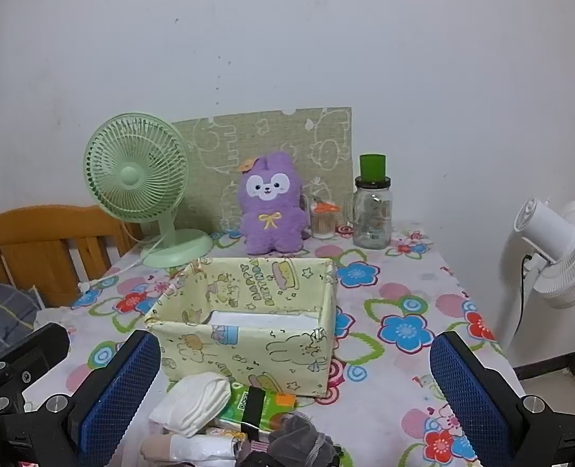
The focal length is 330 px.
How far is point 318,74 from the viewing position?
26.12 inches

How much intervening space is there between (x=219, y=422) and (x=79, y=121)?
0.843m

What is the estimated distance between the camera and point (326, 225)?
0.716 meters

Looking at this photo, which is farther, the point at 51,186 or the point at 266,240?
the point at 51,186

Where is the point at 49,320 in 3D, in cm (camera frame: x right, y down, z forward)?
(-61.2, 21.8, 64.9)

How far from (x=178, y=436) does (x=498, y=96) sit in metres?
0.902

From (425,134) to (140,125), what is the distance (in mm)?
613

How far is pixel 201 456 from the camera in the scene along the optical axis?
0.751 ft

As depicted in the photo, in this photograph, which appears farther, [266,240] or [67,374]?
[266,240]

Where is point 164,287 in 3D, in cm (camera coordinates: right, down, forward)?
(-23.4, 10.2, 58.3)

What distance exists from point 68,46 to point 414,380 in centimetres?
107.5

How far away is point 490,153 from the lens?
0.687 m

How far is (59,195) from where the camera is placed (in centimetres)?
81.2

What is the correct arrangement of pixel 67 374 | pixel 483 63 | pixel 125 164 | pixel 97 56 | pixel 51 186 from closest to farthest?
pixel 67 374 → pixel 125 164 → pixel 483 63 → pixel 97 56 → pixel 51 186

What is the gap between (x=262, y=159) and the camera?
0.723 m

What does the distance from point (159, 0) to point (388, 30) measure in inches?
21.77

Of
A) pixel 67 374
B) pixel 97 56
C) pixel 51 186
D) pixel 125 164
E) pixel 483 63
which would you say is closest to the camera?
pixel 67 374

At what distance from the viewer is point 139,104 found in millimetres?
709

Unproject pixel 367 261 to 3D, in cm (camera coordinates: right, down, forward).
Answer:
(15.3, 5.3, 61.4)

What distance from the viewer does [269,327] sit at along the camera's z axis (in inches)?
17.20

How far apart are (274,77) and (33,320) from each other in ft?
3.381

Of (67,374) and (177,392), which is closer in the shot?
(177,392)

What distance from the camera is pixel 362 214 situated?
0.643 metres
